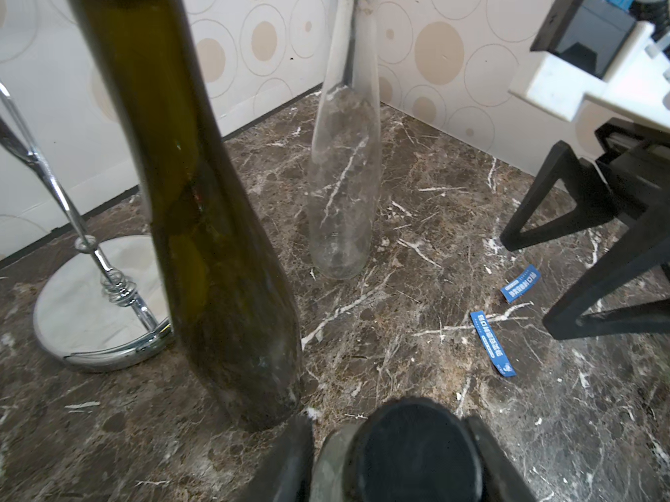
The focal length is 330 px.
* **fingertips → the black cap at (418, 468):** 3.3 centimeters
